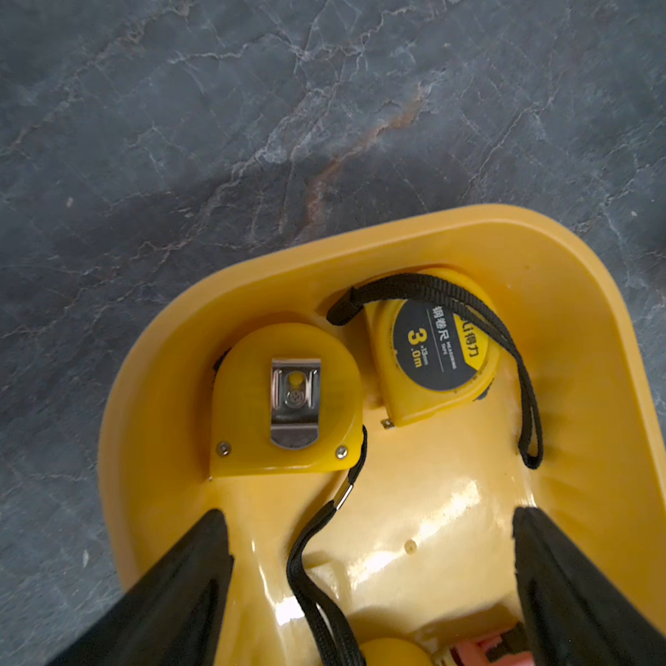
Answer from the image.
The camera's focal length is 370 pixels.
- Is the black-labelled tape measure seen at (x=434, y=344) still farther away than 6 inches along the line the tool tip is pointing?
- no
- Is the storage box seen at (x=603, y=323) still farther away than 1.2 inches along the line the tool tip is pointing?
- yes
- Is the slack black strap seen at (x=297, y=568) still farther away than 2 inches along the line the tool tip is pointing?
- no
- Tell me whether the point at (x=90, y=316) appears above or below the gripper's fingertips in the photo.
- above
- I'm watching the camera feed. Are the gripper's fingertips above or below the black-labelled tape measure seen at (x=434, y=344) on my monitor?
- below
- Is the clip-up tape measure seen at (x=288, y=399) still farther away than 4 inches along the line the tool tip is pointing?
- no
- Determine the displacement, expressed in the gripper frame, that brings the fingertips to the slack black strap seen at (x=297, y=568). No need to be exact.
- left: 3 centimetres, down: 7 centimetres, forward: 4 centimetres
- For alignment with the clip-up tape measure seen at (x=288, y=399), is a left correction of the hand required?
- yes
